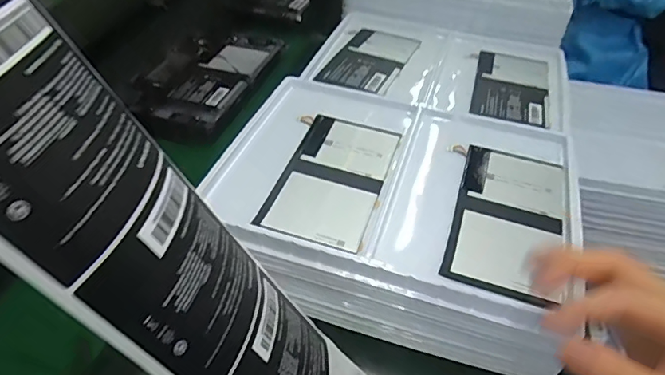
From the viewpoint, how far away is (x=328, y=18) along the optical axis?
0.787 m

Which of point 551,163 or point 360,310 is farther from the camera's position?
point 551,163

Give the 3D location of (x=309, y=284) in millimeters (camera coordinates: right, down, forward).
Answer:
(-19, 80, 408)

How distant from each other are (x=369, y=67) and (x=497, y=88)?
0.163 m

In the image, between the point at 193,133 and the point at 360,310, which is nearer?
the point at 360,310

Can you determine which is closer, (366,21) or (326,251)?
(326,251)

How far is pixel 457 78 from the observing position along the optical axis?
0.624 meters

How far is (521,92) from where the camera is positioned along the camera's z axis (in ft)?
1.998

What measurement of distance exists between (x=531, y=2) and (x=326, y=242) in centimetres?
49.5

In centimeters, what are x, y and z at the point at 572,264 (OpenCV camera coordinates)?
(14.6, 4.7, 30.2)

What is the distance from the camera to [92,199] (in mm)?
173

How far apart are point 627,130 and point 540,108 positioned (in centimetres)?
25.7

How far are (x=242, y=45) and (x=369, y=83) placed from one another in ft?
0.823

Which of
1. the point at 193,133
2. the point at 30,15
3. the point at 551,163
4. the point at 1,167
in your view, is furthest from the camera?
the point at 193,133

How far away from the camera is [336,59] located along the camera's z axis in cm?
66.2

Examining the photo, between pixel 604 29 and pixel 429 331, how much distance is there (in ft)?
3.014

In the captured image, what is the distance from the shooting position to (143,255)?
190 mm

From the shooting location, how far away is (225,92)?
657 mm

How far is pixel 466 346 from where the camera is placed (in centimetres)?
39.6

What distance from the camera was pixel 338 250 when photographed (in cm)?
39.0

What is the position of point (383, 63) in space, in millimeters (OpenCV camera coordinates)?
(67, -161, 643)

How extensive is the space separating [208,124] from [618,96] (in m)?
0.665

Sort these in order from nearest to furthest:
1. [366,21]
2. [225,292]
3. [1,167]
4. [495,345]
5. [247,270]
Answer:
1. [1,167]
2. [225,292]
3. [247,270]
4. [495,345]
5. [366,21]
